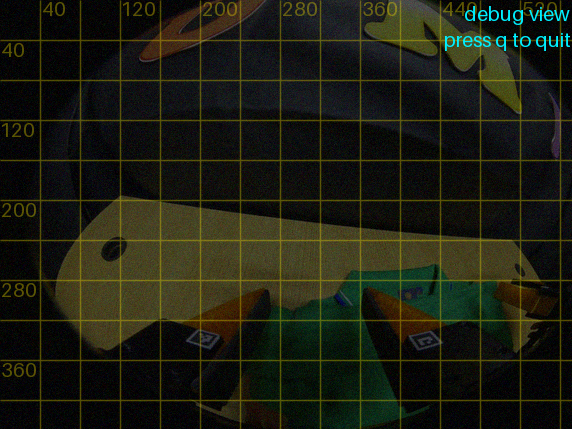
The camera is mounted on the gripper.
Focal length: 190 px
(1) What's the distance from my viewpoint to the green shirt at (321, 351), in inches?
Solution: 4.9 inches
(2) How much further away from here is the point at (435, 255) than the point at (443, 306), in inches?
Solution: 3.3 inches
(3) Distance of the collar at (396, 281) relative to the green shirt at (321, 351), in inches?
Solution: 5.0 inches
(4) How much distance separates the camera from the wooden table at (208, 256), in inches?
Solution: 8.6 inches
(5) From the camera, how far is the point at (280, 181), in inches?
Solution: 10.0 inches
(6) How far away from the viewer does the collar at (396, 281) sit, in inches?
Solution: 7.1 inches
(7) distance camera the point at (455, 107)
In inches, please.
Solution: 5.0 inches
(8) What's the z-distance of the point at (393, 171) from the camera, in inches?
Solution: 8.4 inches
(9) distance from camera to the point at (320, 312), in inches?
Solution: 6.2 inches
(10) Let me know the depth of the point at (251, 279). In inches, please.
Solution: 7.7 inches
